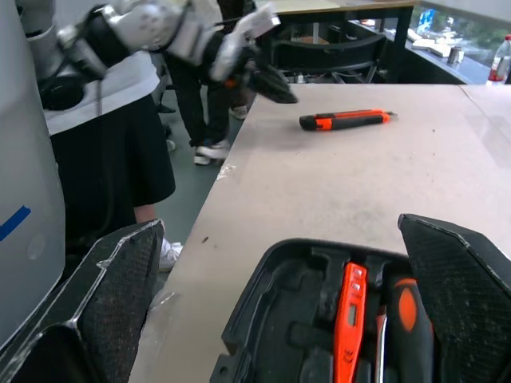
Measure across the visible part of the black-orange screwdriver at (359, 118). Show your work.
Actual size ≈ 14.5 cm
Opposite edges: (300, 124), (394, 116)
Apparent size = sqrt((394 - 300)^2 + (124 - 116)^2) = 94 px
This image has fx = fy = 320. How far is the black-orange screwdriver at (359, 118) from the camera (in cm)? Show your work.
Depth = focal length * actual size / apparent size = 320 * 14.5 / 94 = 49.4 cm
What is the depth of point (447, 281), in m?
0.075
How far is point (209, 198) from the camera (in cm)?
36.8
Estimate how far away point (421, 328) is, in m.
0.199
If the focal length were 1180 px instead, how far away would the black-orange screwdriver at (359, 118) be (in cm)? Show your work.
Depth = focal length * actual size / apparent size = 1180 * 14.5 / 94 = 182.0 cm
